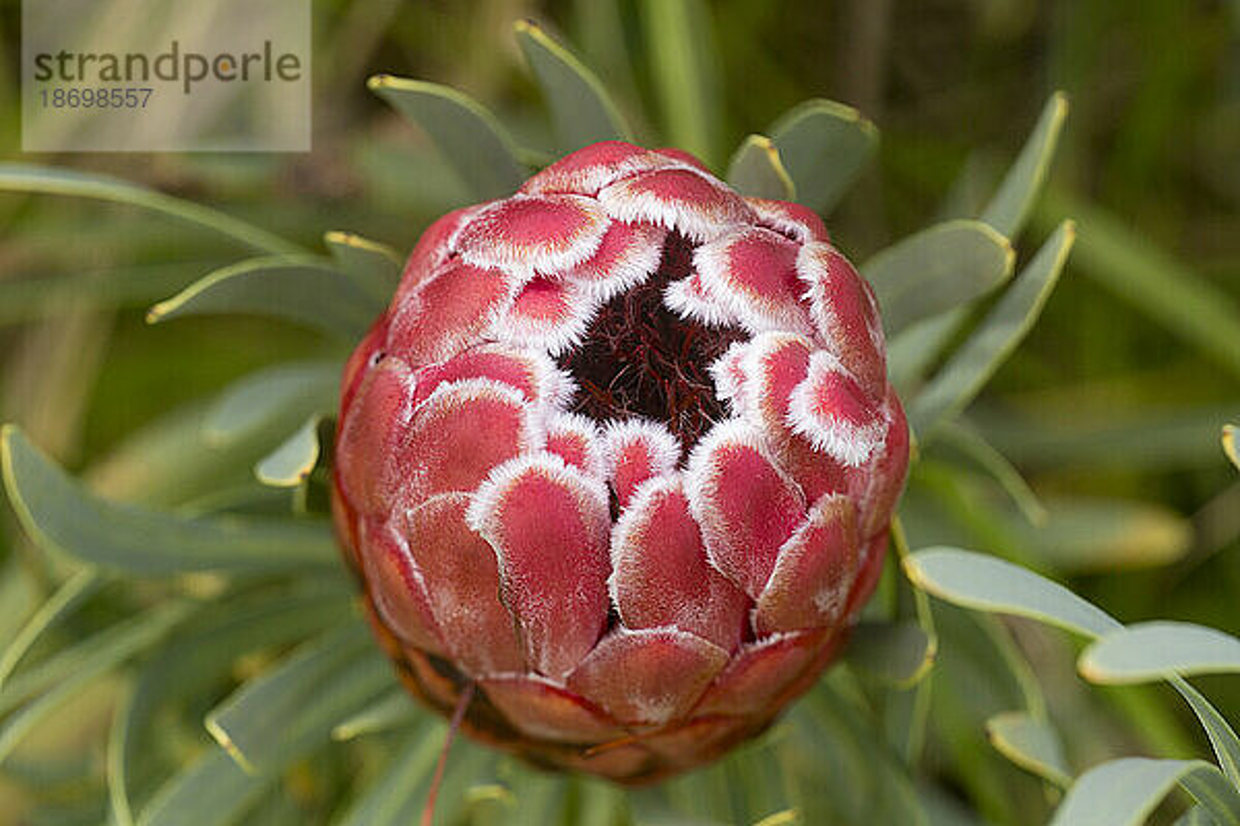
[request] Estimate the camera's range to the red inner florets at [652, 356]. (Unit: cm) Leave out the unit.
[reply] 22.3
[request] Please tell me the depth of the protea flower at [621, 465] as seen from the camera. (Unit: cm) Leave out the unit.
[reply] 21.4
[request] Pixel [602, 550] or the green leaf at [280, 296], which one's closer?
[reply] pixel [602, 550]
[request] What's the z-distance of pixel [1063, 542] from the camera (cm)? Leave out the unit.
[reply] 32.9
[request] How far is pixel [577, 195] from where the picture was taken (cm)? Leave out the unit.
[reply] 22.6
[request] I'm wondering how far the protea flower at [621, 465] is from the red inner florets at [652, 356]. (Unit: cm) Leave out the unit.
[reply] 1.5
